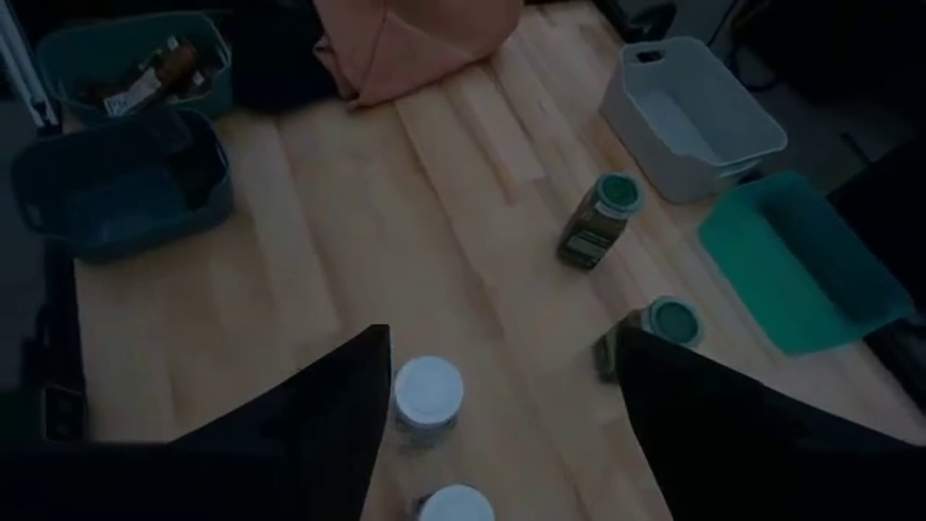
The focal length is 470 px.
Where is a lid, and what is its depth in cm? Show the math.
Pixel: (428, 381)
Endpoints: (429, 356), (429, 426)
Size in pixels = 426 - 356 = 70 px
True size ≈ 4.4 cm
Depth = focal length · true size / size in pixels = 470 · 4.4 / 70 = 29.5 cm
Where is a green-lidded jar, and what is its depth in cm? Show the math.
Pixel: (612, 201)
Endpoints: (579, 205), (619, 235)
Size in pixels = √((619 - 579)² + (235 - 205)²) = 50 px
True size ≈ 4.5 cm
Depth = focal length · true size / size in pixels = 470 · 4.5 / 50 = 42.3 cm
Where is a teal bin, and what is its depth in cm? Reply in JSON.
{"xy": [91, 52], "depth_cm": 47.9}
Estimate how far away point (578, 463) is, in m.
0.401
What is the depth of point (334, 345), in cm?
41.4
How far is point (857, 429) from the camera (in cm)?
6.1
